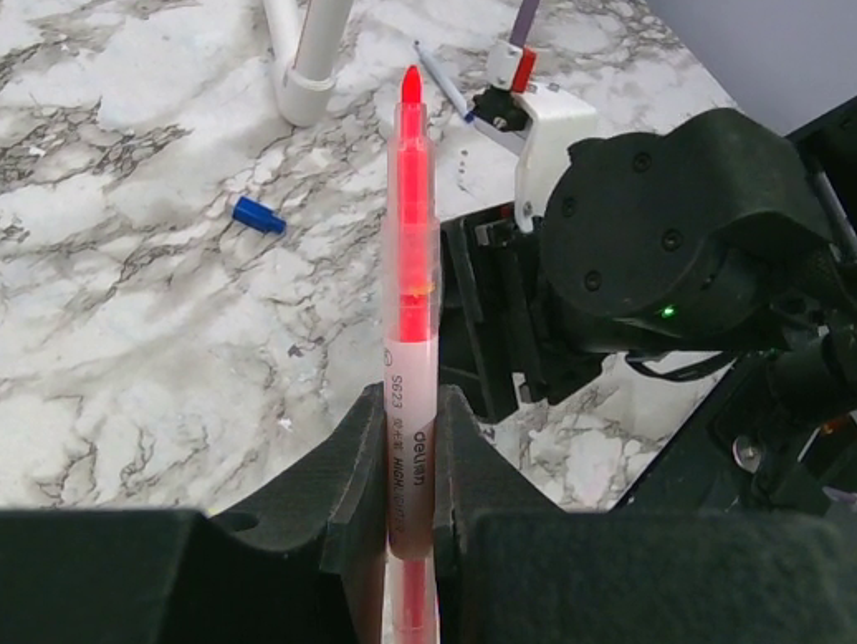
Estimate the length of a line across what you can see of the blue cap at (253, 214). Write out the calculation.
Physical span ≈ 3.4 cm
Edges: (234, 205), (283, 229)
Span in pixels = √((283 - 234)² + (229 - 205)²) = 55 px
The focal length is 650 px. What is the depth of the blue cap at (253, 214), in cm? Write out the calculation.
Distance = focal length · physical span / span in pixels = 650 · 3.4 / 55 = 40.2 cm
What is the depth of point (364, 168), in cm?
48.0
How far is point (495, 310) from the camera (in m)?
0.306
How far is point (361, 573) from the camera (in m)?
0.094
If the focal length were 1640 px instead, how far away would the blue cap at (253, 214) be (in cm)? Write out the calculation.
Distance = focal length · physical span / span in pixels = 1640 · 3.4 / 55 = 101.4 cm
